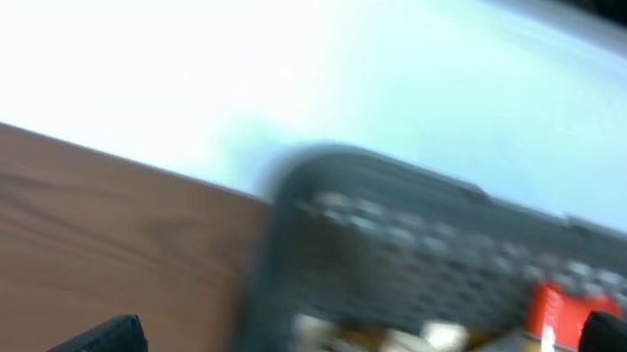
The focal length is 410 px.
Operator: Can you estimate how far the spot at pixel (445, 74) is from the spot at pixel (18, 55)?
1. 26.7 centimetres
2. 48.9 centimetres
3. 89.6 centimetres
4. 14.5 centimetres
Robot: 2
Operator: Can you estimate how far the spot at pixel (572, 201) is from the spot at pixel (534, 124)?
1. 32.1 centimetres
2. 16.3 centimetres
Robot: 2
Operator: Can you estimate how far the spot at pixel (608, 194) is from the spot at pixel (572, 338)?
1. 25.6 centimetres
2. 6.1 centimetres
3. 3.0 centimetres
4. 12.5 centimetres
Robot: 1
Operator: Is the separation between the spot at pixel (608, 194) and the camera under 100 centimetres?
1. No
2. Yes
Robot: 2
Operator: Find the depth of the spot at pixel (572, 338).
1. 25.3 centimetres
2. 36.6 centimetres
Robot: 2
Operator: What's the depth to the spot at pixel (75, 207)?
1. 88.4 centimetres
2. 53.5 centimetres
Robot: 2
